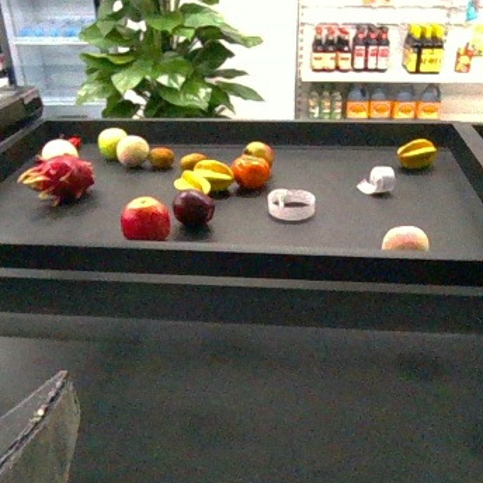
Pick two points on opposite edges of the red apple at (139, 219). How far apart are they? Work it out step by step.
Actual span ≈ 8.8 cm
Endpoints: (121, 219), (169, 219)
Apparent span = 169 − 121 = 48 px
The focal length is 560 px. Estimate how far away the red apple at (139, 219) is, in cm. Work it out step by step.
Depth = focal length × actual span / apparent span = 560 × 8.8 / 48 = 102.7 cm
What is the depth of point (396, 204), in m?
1.18
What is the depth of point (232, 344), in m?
0.80
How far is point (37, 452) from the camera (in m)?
0.08
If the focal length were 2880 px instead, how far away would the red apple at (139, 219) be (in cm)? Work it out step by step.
Depth = focal length × actual span / apparent span = 2880 × 8.8 / 48 = 528.0 cm
